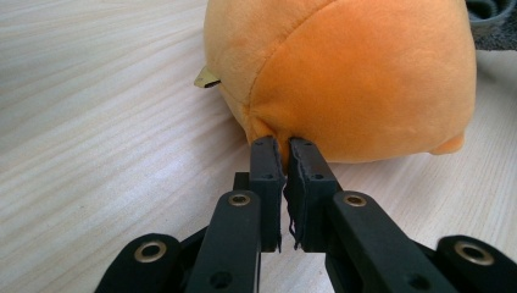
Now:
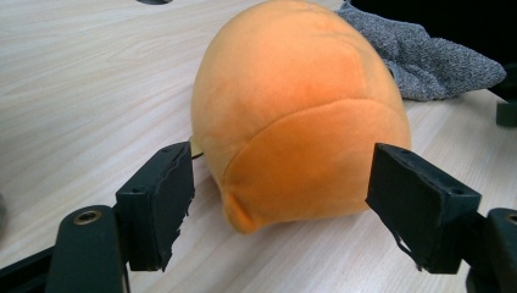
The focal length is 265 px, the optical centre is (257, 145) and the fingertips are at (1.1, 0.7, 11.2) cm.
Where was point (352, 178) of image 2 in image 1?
[414, 94]
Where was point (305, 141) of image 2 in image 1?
[359, 33]
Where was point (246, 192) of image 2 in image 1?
[279, 111]
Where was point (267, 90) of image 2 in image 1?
out of view
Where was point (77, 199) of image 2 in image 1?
[68, 143]
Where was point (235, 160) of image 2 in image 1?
[265, 69]
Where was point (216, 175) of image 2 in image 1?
[238, 100]
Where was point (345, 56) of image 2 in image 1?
out of view
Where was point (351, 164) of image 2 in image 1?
[416, 71]
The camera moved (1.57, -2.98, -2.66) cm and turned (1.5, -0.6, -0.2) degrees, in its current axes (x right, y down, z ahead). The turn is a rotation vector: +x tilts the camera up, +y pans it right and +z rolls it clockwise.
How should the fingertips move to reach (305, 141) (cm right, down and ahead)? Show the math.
In image 1: (359, 33)
Lens distortion: small
Corrected for the turn = (359, 33) rotated by (-1.5, 0.6, 0.2) degrees = (361, 41)
Shift in y = 41 - 141 = -100 px
Pixels from centre = 41 - 145 = -104 px
Depth = (focal length · move down - pixels from centre · move ahead) / shift = (265 · (-2.98) - (-104) · (-2.66)) / (-100) = (-789.7 - 276.64) / (-100) = -1066.34 / (-100) = 10.7 cm
Right of the camera = (x - centre x) · depth / focal length = (305 - 257) · 10.7 / 265 = 1.9 cm
Down from the camera = (y - centre y) · depth / focal length = (141 - 145) · 10.7 / 265 = -0.2 cm
Offset = (right, down, depth) - fingertips = (1.9, -0.2, 10.7) - (1.1, 0.7, 11.2) = (0.8, -0.9, -0.5) cm
Between the fingers? yes
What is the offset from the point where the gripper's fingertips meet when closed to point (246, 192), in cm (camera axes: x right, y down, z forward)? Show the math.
In image 1: (279, 111)
Lens distortion: small
Corrected for the turn = (279, 111) rotated by (-1.5, 0.6, 0.2) degrees = (282, 118)
Shift in y = 118 - 192 = -74 px
Pixels from centre = 118 - 145 = -27 px
Depth = (focal length · move down - pixels from centre · move ahead) / shift = (265 · (-2.98) - (-27) · (-2.66)) / (-74) = (-789.7 - 71.82) / (-74) = -861.52 / (-74) = 11.6 cm
Right of the camera = (x - centre x) · depth / focal length = (246 - 257) · 11.6 / 265 = -0.5 cm
Down from the camera = (y - centre y) · depth / focal length = (192 - 145) · 11.6 / 265 = 2.1 cm
Offset = (right, down, depth) - fingertips = (-0.5, 2.1, 11.6) - (1.1, 0.7, 11.2) = (-1.6, 1.4, 0.4) cm
Between the fingers? maybe
